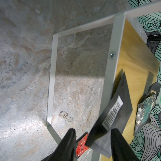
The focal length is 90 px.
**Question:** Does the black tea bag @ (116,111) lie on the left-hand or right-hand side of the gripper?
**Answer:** right

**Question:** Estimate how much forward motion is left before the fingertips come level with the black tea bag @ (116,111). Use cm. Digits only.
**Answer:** 1.4

